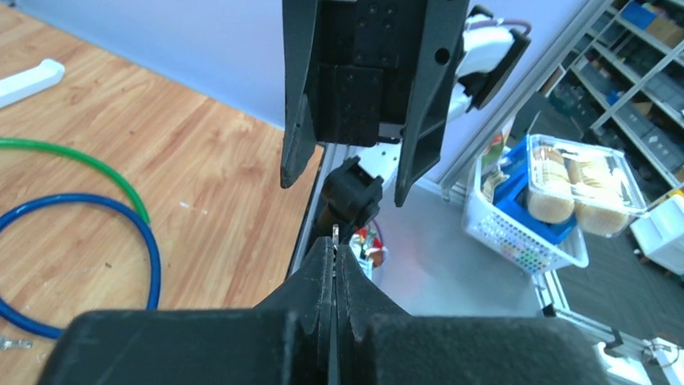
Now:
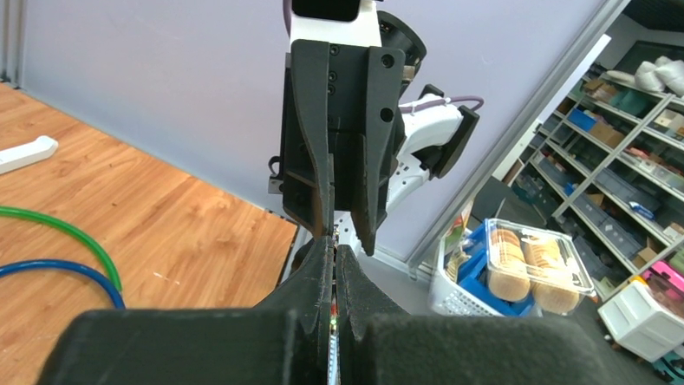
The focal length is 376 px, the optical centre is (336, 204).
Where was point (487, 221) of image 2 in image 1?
[529, 137]
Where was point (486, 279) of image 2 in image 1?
[526, 200]
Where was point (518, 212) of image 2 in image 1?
[554, 125]
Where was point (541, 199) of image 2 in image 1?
[580, 109]
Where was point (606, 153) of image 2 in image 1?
[662, 55]
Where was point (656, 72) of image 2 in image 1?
out of view
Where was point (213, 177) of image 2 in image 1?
[232, 98]
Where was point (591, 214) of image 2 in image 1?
[635, 125]
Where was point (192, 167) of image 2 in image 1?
[209, 88]
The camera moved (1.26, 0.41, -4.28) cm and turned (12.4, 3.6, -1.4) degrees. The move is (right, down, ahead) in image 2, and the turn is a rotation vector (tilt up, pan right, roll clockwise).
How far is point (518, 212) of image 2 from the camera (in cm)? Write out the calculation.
Same point in image 1: (554, 125)
Lens distortion: small
With the camera's turn undone = (554, 125) rotated by (-12.4, -3.6, 1.4) degrees = (520, 213)
Shift in x = 520 - 518 = 2 px, too small to triangulate
Depth ≈ 443.3 cm
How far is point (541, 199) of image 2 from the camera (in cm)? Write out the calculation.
Same point in image 1: (580, 109)
Lens distortion: small
With the camera's turn undone = (580, 109) rotated by (-12.4, -3.6, 1.4) degrees = (543, 200)
Shift in x = 543 - 541 = 2 px, too small to triangulate
Depth ≈ 493.6 cm
